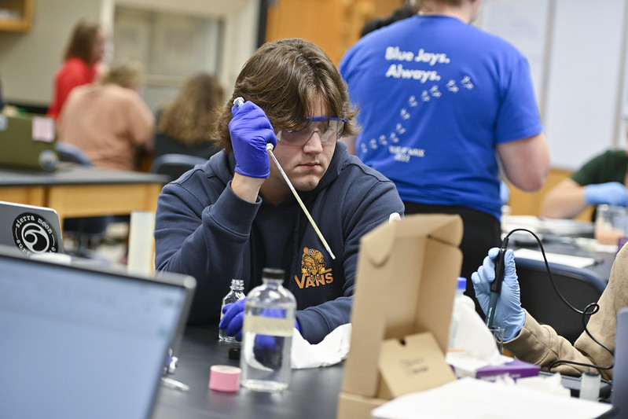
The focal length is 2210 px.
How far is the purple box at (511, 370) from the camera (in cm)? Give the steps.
Opposite edges: (476, 370), (539, 369)
True size ≈ 8.4 cm
Size in the image = sqrt((539 - 476)^2 + (370 - 369)^2) = 63 px
Distance from the camera = focal length * true size / size in the image = 2210 * 8.4 / 63 = 294.7 cm
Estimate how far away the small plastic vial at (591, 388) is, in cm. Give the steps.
Opposite edges: (590, 371), (590, 400)
True size ≈ 3.9 cm
Size in the image = 400 - 371 = 29 px
Distance from the camera = focal length * true size / size in the image = 2210 * 3.9 / 29 = 297.2 cm
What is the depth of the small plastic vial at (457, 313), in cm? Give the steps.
Opposite edges: (462, 277), (451, 349)
True size ≈ 9.6 cm
Size in the image = sqrt((462 - 451)^2 + (349 - 277)^2) = 73 px
Distance from the camera = focal length * true size / size in the image = 2210 * 9.6 / 73 = 290.6 cm
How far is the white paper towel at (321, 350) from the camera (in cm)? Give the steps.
Opposite edges: (291, 350), (350, 343)
True size ≈ 8.2 cm
Size in the image = sqrt((350 - 291)^2 + (350 - 343)^2) = 59 px
Distance from the camera = focal length * true size / size in the image = 2210 * 8.2 / 59 = 307.2 cm
